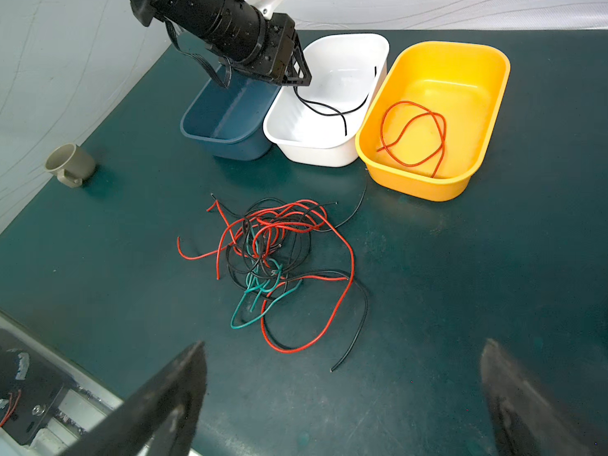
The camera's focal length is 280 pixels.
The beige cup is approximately 3 in in width.
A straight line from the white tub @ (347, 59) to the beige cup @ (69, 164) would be 22 in long.
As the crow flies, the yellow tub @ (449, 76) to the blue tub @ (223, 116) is 17 in.
